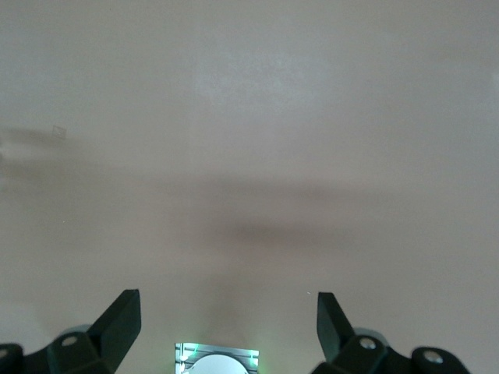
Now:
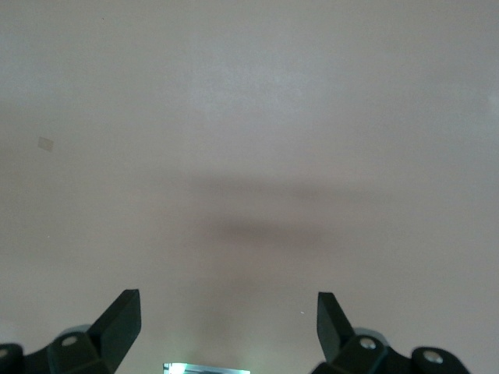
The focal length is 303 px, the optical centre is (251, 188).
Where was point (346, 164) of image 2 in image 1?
[349, 145]
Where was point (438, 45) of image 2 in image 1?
[439, 23]
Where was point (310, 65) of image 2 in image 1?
[311, 48]
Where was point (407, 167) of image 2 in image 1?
[410, 146]
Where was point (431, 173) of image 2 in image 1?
[435, 152]
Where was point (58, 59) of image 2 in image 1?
[69, 50]
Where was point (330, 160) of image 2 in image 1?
[334, 141]
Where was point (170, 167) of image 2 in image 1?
[177, 152]
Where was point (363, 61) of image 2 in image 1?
[364, 42]
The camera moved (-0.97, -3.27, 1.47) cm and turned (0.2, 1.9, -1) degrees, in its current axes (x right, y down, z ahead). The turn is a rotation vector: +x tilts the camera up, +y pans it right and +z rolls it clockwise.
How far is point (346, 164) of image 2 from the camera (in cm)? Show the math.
In image 1: (349, 145)
Lens distortion: small
With the camera's turn undone = (349, 145) rotated by (-0.2, -1.9, 1) degrees = (339, 148)
Disparity in y = 148 - 164 = -16 px
Pixels from centre = 148 - 188 = -40 px
Depth = (focal length * move down - pixels from centre * move ahead) / disparity = (303 * (-3.27) - (-40) * 1.47) / (-16) = (-990.81 - (-58.8)) / (-16) = -932.01 / (-16) = 58.3 cm
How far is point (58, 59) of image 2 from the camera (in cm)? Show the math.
In image 1: (69, 50)
Lens distortion: small
With the camera's turn undone = (69, 50) rotated by (-0.2, -1.9, 1) degrees = (58, 45)
Disparity in y = 45 - 59 = -14 px
Pixels from centre = 45 - 188 = -143 px
Depth = (focal length * move down - pixels from centre * move ahead) / disparity = (303 * (-3.27) - (-143) * 1.47) / (-14) = (-990.81 - (-210.21)) / (-14) = -780.6 / (-14) = 55.8 cm
